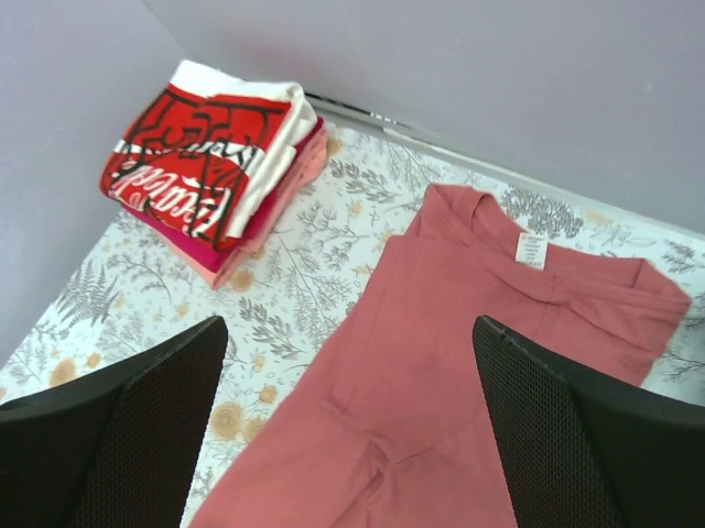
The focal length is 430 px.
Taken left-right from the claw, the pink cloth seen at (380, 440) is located 26 millimetres to the right.
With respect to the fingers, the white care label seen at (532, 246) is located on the right.
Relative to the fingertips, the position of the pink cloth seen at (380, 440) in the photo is lower.
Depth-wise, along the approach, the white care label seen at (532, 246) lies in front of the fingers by 199 millimetres.
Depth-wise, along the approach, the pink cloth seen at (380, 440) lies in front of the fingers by 52 millimetres.
